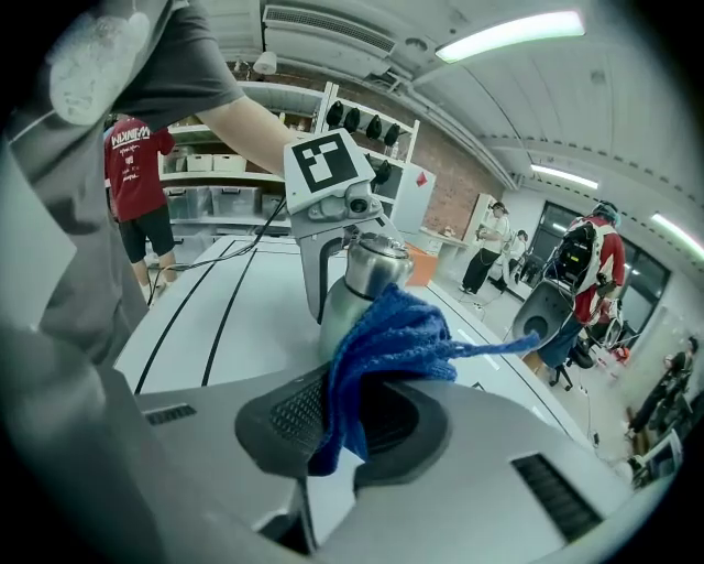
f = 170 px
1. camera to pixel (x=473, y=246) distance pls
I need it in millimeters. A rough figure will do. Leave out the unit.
3062
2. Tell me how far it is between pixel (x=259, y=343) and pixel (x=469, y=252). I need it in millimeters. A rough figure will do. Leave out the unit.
3912
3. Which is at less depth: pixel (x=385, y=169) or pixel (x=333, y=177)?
pixel (x=333, y=177)
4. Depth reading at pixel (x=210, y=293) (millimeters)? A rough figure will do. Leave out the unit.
221
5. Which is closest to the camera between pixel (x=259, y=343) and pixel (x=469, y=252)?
pixel (x=259, y=343)
